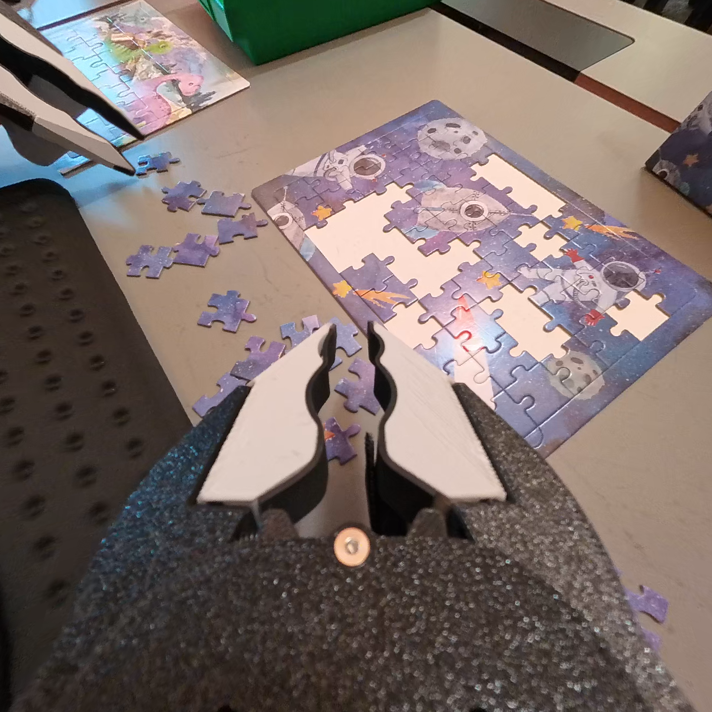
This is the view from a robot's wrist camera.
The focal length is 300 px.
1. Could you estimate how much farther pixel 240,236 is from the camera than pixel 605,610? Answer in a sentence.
The distance from the camera to pixel 240,236 exceeds that to pixel 605,610 by 20 cm.
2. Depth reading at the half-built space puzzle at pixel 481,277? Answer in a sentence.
From the lens, the half-built space puzzle at pixel 481,277 is about 22 cm away.
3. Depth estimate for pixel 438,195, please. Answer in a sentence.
The range from the camera to pixel 438,195 is 25 cm.
